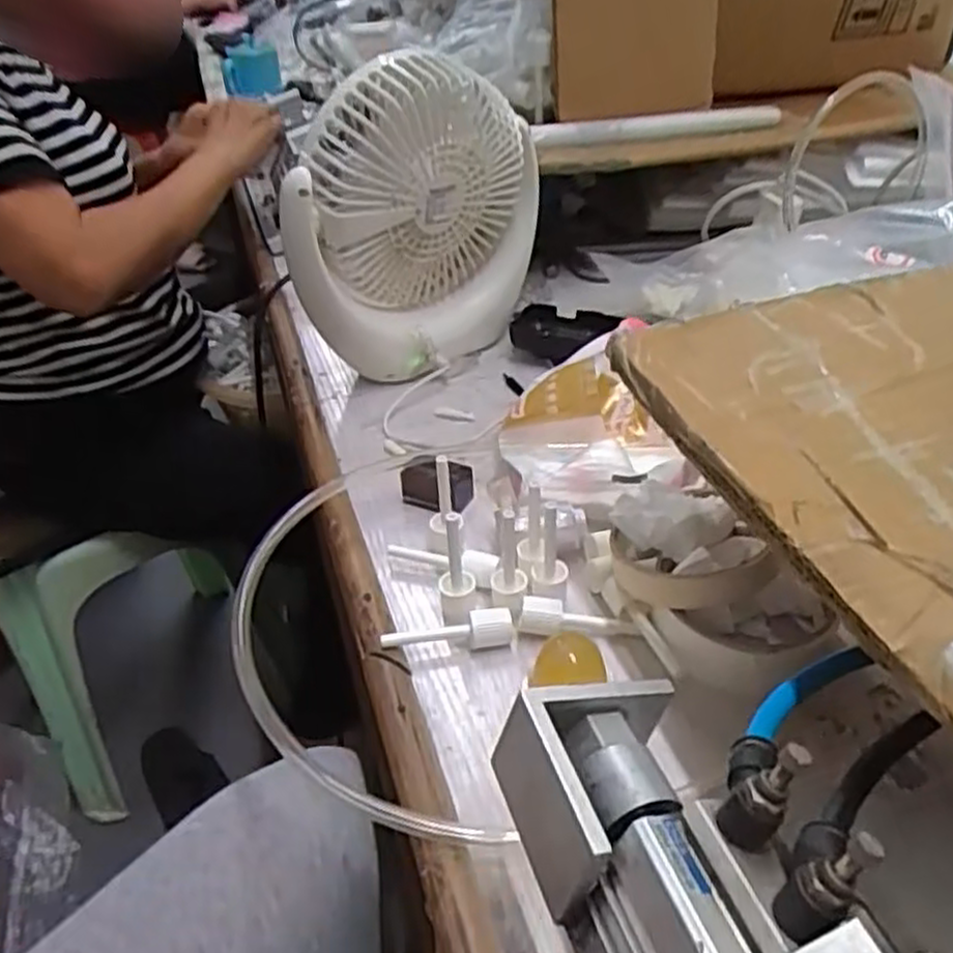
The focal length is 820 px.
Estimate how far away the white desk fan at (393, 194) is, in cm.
59.7
